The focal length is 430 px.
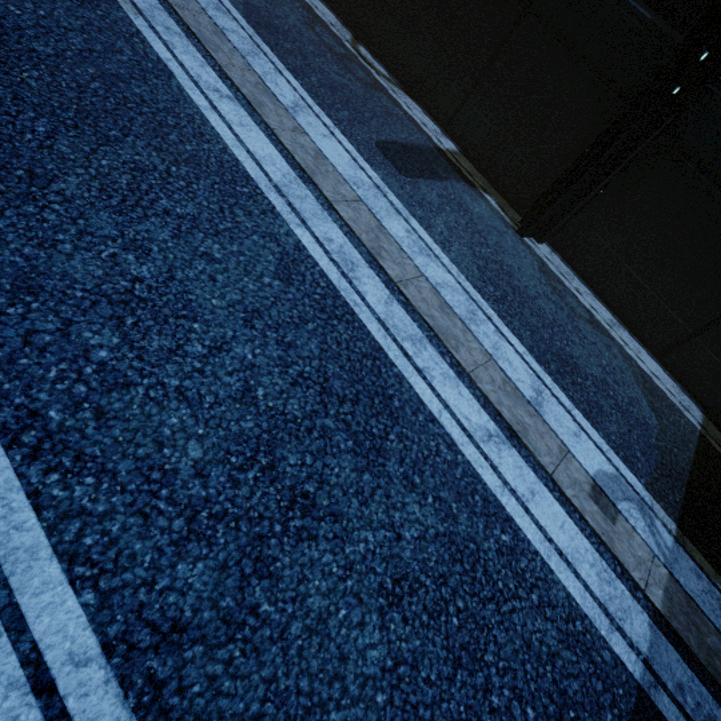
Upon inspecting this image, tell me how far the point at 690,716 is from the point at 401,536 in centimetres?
282

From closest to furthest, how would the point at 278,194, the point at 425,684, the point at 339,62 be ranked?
the point at 425,684 < the point at 278,194 < the point at 339,62

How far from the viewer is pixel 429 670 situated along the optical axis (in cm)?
245

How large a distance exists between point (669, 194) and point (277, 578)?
8139mm

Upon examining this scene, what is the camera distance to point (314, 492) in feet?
8.99

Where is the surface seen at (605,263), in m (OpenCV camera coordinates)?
(4.36, -1.71, 7.89)

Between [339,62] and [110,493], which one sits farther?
[339,62]

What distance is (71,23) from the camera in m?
4.39

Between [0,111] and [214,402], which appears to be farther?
[0,111]

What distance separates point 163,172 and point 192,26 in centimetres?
342

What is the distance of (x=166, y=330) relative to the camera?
2.87 m

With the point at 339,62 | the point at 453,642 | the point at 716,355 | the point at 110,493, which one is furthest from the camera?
the point at 339,62

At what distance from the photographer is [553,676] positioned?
2.87 metres

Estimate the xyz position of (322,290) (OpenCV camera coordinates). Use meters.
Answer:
(-0.36, -0.64, 4.00)

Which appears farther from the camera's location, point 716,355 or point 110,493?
point 716,355

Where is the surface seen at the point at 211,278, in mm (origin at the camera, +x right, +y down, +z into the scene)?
(-1182, -642, 3363)

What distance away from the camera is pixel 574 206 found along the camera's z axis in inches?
296

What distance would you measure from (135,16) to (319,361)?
16.4 feet

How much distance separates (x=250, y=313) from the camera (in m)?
3.36

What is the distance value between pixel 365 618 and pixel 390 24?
1089cm

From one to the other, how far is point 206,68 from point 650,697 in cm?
770

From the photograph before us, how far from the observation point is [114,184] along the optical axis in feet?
11.2

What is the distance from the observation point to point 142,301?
2906 millimetres
